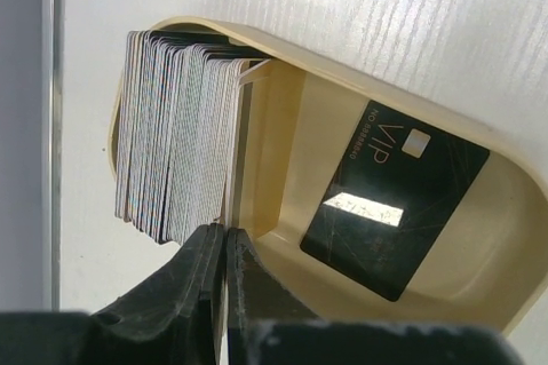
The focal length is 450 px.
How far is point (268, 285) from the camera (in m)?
0.094
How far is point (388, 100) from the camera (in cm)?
17.9
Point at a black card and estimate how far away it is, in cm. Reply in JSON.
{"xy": [406, 173], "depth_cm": 19.5}
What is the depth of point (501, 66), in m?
0.178
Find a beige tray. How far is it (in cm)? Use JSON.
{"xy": [492, 260], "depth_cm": 19.1}
